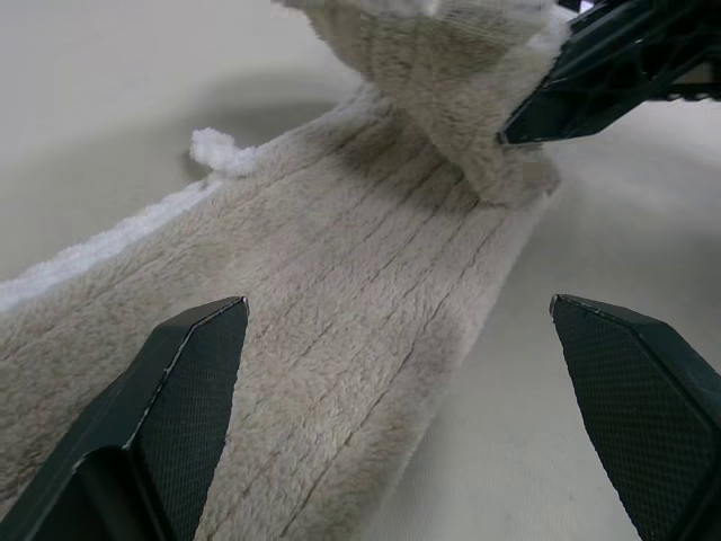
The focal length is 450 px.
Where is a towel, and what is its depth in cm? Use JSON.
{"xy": [337, 339], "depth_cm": 11.8}
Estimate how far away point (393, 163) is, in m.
0.173
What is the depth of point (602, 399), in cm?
8.2
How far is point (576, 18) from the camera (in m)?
0.132
